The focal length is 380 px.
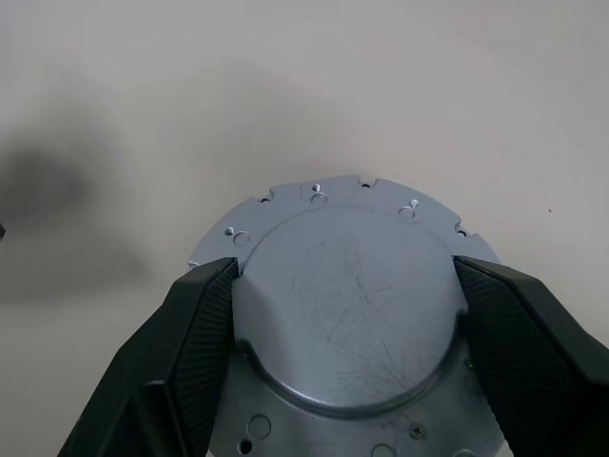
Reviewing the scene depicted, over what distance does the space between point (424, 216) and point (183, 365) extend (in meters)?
0.076

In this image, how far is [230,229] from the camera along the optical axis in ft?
0.349

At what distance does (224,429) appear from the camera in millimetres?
77

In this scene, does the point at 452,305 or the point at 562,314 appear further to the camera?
the point at 452,305

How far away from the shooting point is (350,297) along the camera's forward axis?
9.0 centimetres

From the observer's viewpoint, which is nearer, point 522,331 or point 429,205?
point 522,331

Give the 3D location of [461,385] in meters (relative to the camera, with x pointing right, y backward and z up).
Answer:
(0.035, -0.082, -0.035)

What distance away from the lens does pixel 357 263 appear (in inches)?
3.73

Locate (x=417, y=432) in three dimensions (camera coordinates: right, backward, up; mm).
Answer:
(24, -76, -42)

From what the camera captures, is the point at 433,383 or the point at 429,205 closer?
the point at 433,383

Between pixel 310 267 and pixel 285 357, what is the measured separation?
23 mm

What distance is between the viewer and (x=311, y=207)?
108 millimetres

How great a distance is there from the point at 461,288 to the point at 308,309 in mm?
38

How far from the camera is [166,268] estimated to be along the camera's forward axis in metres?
0.134

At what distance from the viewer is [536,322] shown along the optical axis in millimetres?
64

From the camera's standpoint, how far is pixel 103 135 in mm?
170

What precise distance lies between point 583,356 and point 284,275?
60 millimetres

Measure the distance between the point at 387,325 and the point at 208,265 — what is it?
0.146 ft

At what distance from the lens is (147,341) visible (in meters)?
0.062

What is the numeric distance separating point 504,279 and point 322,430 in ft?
0.158

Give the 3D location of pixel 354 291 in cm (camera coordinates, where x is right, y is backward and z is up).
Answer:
(1.3, -9.1, -1.5)
